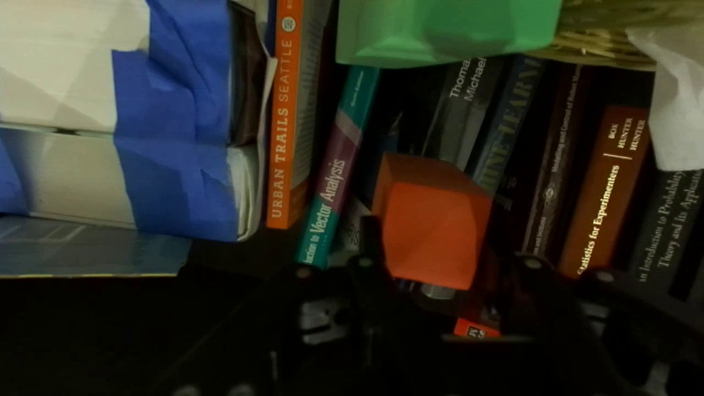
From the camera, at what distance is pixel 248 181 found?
0.738 feet

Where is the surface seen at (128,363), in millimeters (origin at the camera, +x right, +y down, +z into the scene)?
(-208, 154, 376)

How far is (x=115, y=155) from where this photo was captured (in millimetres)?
232

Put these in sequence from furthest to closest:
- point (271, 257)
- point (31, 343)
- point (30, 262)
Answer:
point (271, 257), point (31, 343), point (30, 262)

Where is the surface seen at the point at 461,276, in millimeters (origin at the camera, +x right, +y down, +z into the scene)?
(39, 28, 145)

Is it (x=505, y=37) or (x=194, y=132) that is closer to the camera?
(x=505, y=37)

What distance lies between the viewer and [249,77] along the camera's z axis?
21.2 centimetres

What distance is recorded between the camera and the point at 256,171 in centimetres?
22.9

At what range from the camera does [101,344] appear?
400mm

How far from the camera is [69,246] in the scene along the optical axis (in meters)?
0.217

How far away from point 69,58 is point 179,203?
94mm

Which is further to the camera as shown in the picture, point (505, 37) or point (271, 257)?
point (271, 257)

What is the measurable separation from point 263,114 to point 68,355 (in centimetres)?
33.1

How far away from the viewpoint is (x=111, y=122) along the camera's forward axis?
0.218m

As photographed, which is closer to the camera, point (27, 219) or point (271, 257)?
point (27, 219)

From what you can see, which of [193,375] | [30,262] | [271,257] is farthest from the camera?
[271,257]

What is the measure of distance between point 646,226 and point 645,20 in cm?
18.0

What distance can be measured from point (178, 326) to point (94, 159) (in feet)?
0.858

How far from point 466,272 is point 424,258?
0.016 meters

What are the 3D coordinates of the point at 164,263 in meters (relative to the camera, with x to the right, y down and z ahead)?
(-0.096, 0.034, 0.207)

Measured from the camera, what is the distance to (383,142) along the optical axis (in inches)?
10.93

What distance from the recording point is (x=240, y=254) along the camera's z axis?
54.3cm

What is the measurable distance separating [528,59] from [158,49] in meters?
0.203
